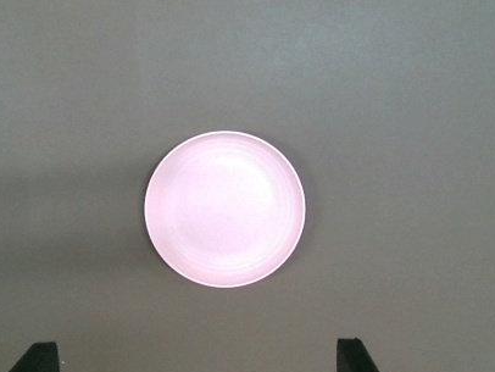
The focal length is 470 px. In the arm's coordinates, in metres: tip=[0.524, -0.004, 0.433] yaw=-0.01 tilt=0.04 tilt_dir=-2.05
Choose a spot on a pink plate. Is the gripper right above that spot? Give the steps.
Pink plate: at (224, 200)
Where the gripper would land: (224, 172)
Offset right in the picture ≈ 0.000 m
Offset up in the picture ≈ -0.035 m
Picture right, in the arm's axes = (cos(yaw), sin(yaw)) = (cos(-0.01), sin(-0.01)) = (1.000, -0.010)
Picture up, in the arm's axes = (-sin(yaw), cos(yaw)) = (0.010, 1.000)
Move = offset right × picture right + offset up × picture up = 0.000 × (1.000, -0.010) + (-0.035) × (0.010, 1.000) = (0.000, -0.035) m
New position = tip + move = (0.524, -0.004) + (0.000, -0.035) = (0.524, -0.039) m
Distance to move = √(0.000² + (-0.035)²) = 0.035 m
Lined up (within 0.02 m)? 0.035 ≥ 0.02, so no
